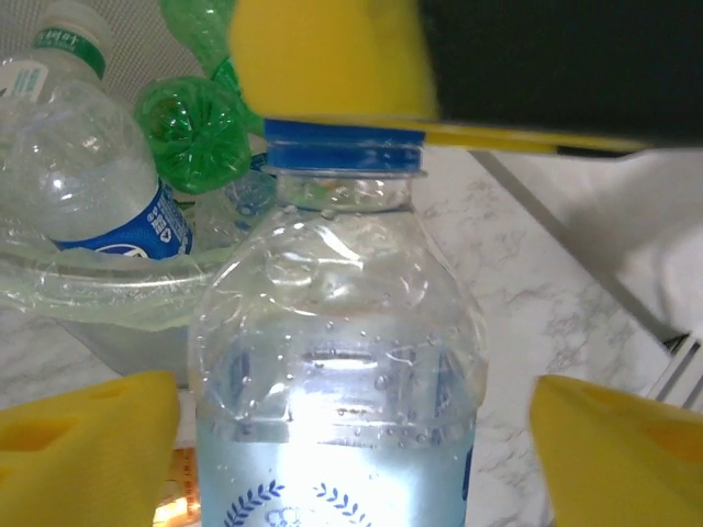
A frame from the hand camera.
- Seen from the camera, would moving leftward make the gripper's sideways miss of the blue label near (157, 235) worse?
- no
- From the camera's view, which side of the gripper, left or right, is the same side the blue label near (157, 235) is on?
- left
